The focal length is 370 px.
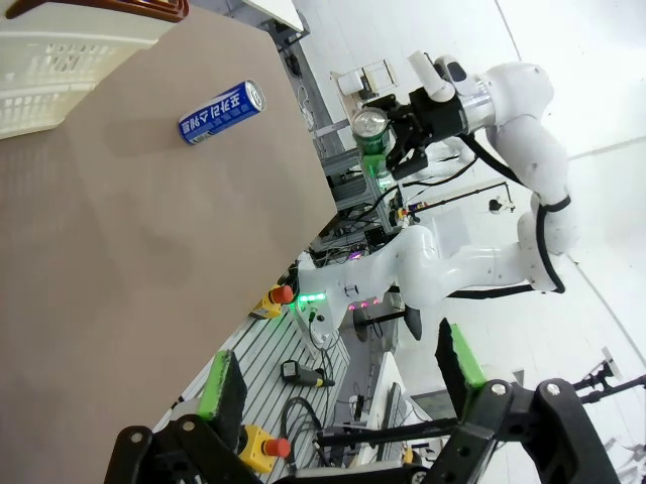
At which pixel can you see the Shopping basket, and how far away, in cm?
[50,82], 21.4 cm

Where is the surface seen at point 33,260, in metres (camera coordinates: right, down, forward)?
(-0.271, 0.012, 0.265)

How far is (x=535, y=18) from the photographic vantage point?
118.66 inches

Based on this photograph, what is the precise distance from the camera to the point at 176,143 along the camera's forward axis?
500 mm

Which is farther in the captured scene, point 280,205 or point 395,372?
point 395,372

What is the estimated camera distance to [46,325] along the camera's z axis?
0.263 metres

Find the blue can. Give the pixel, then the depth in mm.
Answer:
(220, 112), 486 mm

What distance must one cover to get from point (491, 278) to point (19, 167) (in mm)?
889

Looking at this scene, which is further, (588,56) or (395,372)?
(588,56)

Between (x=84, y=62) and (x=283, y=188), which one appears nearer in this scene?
(x=84, y=62)

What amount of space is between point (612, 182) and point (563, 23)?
1990mm

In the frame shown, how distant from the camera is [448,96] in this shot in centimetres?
46.5

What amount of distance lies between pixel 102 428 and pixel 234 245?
0.357 metres

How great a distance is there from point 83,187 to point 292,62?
4195 millimetres

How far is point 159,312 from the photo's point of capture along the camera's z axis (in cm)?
40.3

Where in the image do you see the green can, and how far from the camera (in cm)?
[372, 136], 50.6 cm

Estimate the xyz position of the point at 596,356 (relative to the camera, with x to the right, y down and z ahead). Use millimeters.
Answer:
(2403, 959, 2510)

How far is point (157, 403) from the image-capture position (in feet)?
1.173

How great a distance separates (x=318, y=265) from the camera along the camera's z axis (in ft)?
10.119

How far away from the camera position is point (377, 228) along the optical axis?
2.745 m
